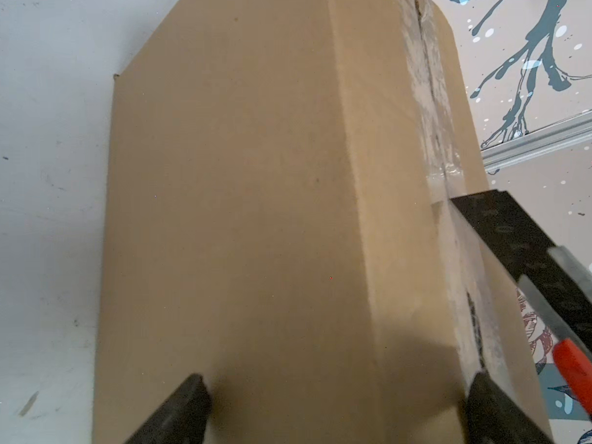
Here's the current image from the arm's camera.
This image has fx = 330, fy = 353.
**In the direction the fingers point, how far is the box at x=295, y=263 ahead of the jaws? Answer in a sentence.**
In the pointing direction, the distance still to close between the jaws and the box at x=295, y=263 is 1.2 centimetres.

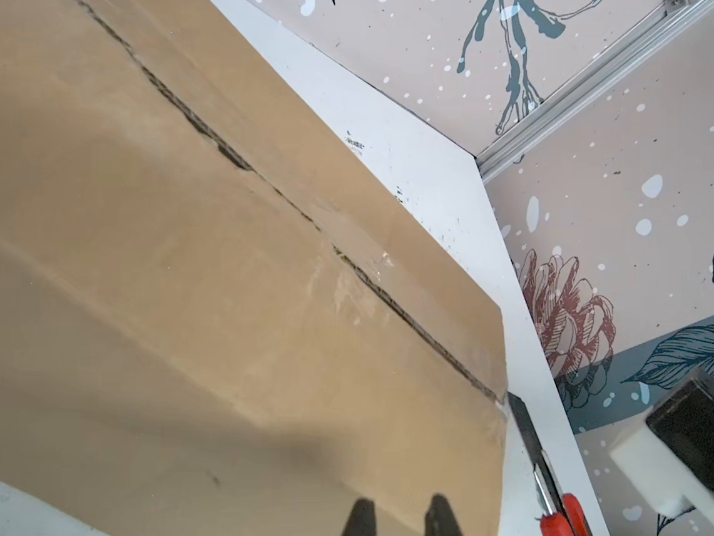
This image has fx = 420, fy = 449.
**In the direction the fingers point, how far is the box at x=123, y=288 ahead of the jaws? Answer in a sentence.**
In the pointing direction, the distance still to close between the jaws and the box at x=123, y=288 is 3.0 centimetres.

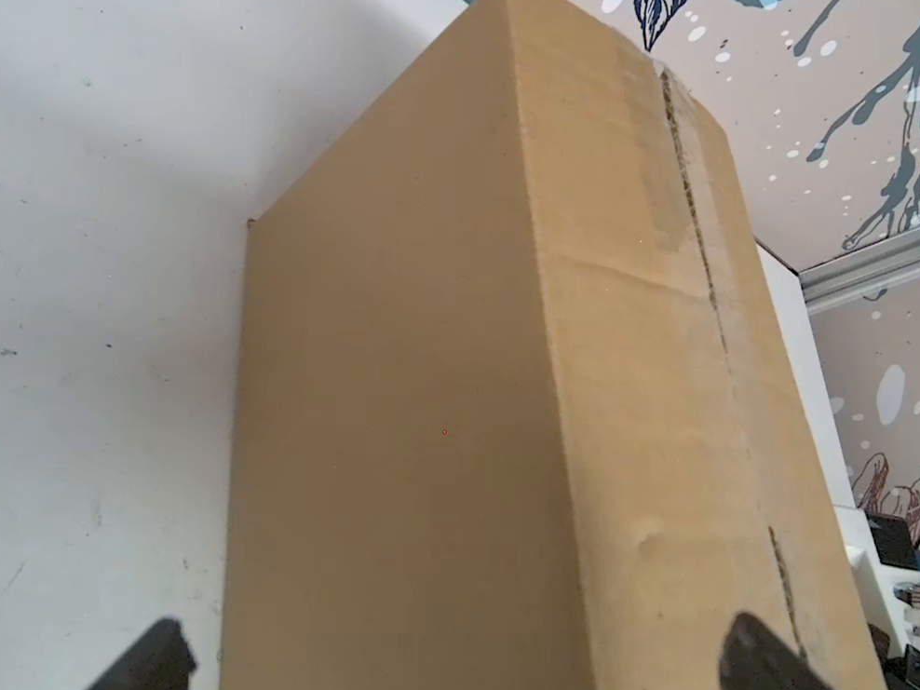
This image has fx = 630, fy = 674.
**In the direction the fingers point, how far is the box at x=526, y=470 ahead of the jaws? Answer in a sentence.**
In the pointing direction, the distance still to close between the jaws and the box at x=526, y=470 is 4.1 centimetres.

